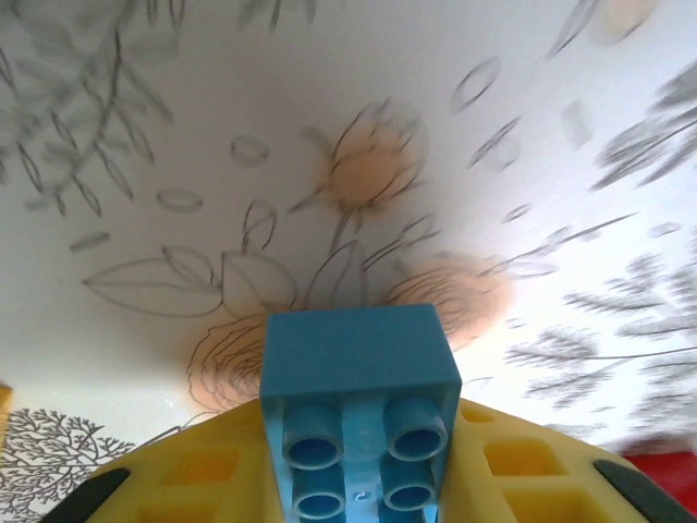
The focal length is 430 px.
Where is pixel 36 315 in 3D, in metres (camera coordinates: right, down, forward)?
(-0.063, 0.011, 0.084)

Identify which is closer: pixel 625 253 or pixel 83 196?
pixel 83 196

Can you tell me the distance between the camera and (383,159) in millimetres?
76

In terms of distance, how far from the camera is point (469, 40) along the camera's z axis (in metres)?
0.067

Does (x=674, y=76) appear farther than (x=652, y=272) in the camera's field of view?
No

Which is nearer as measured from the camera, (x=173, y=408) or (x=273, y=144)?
(x=273, y=144)

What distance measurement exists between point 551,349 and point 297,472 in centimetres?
7.1

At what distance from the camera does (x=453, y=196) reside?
0.082 m

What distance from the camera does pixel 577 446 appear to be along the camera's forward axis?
6.8 cm

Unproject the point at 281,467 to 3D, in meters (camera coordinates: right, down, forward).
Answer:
(-0.012, 0.036, 0.074)

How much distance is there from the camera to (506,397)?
0.380ft

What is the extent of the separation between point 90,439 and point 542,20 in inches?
5.22

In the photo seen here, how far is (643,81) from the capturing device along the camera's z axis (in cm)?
7.4

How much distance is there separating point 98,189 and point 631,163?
0.099 m

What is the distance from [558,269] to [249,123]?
72mm

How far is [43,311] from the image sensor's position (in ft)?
0.275

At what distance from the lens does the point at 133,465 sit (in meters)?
0.065

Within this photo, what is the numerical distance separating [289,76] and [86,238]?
4.7 centimetres

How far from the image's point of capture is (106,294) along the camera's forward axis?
0.084 meters

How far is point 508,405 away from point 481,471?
0.192 ft

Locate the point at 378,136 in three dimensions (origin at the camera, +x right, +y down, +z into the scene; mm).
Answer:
(5, -22, 74)
